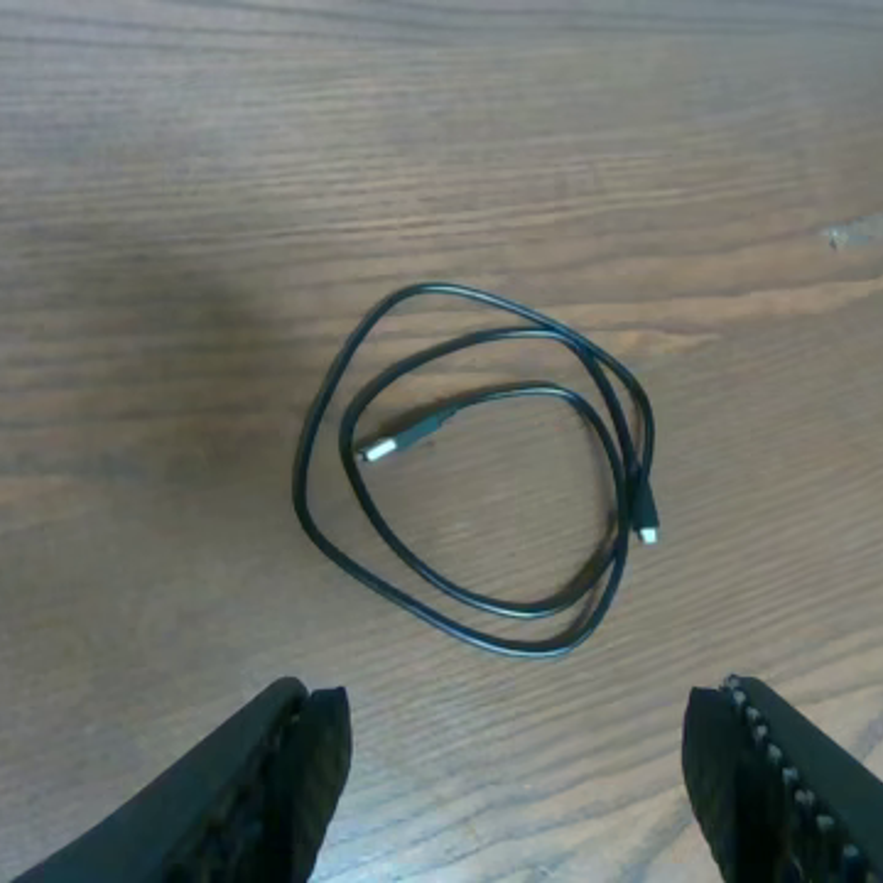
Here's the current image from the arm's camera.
Is the wooden side board @ (87, 204) positioned to the left or right of the gripper in this frame? Tell me briefly.
Answer: That's left.
Still short of the wooden side board @ (87, 204) after the jaws advance 100 mm straight ahead? Return a boolean.
Answer: true
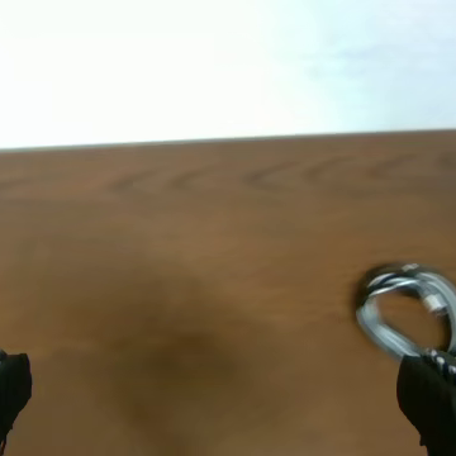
Is the wooden side board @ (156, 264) positioned to the left or right of the gripper in this frame? Tell me briefly.
Answer: That's left.
Still short of the wooden side board after the jaws advance 300 mm straight ahead? Return a boolean.
Answer: true
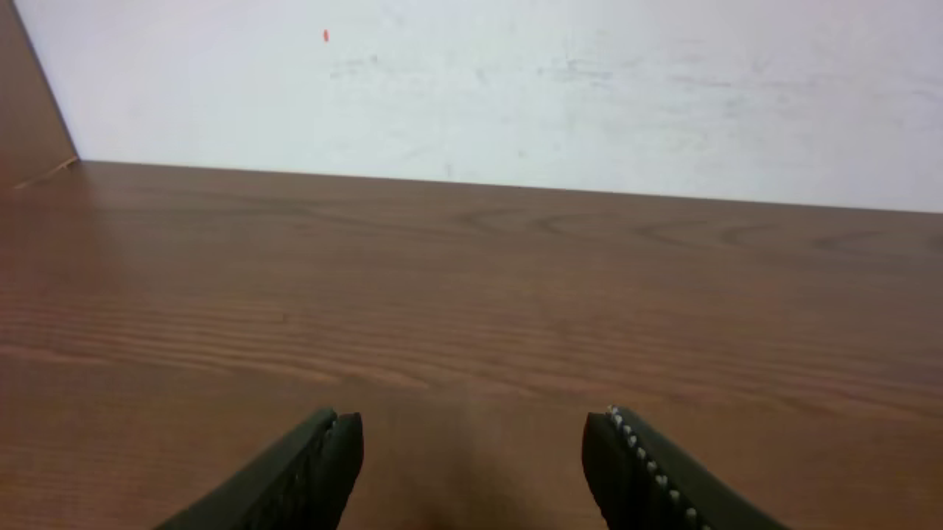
Is the wooden side board @ (230, 299) positioned to the left or right of the gripper in this frame? Tell me briefly.
Answer: That's left.
Still short of the wooden side board @ (230, 299) after the jaws advance 520 mm straight ahead? Return a boolean.
Answer: false
